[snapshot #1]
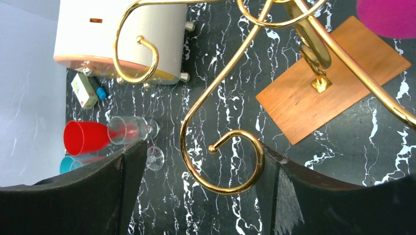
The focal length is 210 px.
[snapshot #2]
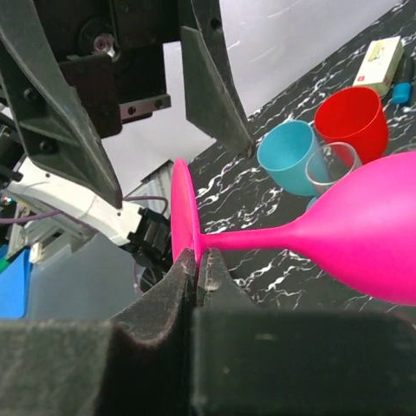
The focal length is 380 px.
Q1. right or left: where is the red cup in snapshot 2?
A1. right

